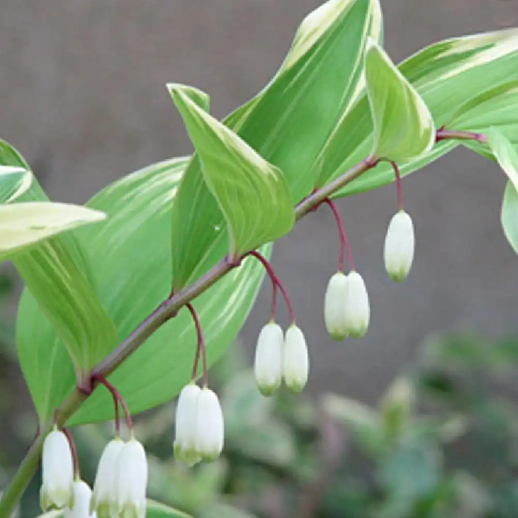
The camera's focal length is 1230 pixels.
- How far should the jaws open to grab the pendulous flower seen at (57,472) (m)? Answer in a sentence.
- Width-wise, the pendulous flower seen at (57,472) comes in at 0.008 m.
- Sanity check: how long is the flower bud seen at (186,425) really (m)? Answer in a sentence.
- The length of the flower bud seen at (186,425) is about 0.022 m.
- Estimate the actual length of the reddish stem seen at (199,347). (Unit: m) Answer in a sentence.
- End to end, the reddish stem seen at (199,347) spans about 0.023 m.
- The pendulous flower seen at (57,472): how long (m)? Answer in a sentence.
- Lengthwise, the pendulous flower seen at (57,472) comes in at around 0.022 m.
